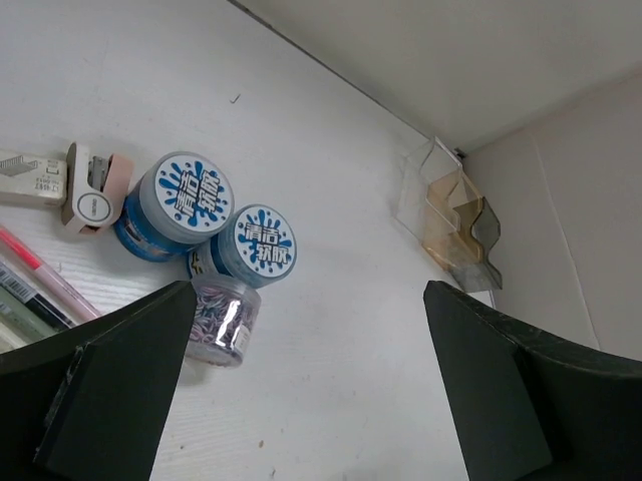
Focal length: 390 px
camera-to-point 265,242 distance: 31 centimeters.
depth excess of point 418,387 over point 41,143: 24 centimeters.
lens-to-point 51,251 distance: 26 centimeters.
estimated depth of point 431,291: 14 centimeters.
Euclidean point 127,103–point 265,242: 17 centimeters.
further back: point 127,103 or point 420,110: Point 420,110.
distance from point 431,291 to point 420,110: 67 centimeters.
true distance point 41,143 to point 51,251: 8 centimeters.
